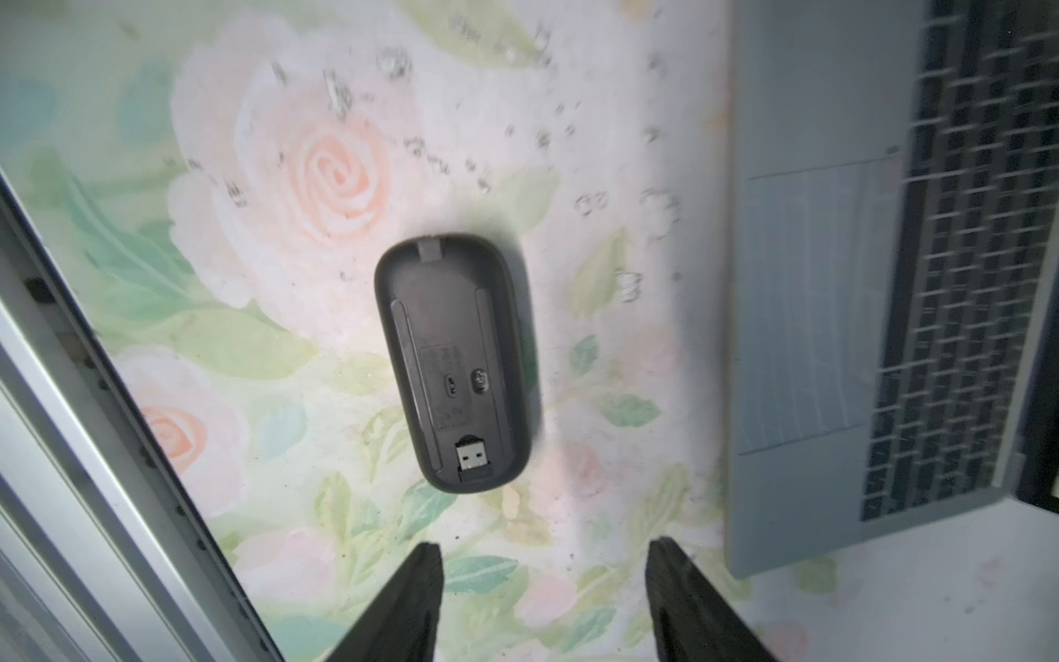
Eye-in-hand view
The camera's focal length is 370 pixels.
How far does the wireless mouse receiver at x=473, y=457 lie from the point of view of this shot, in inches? 6.6 in.
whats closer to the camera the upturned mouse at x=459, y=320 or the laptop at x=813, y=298 The upturned mouse.
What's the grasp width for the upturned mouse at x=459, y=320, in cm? 6.6 cm.
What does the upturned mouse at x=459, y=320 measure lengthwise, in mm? 109 mm.
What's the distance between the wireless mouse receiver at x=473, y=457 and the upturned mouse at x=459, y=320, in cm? 6.0 cm.
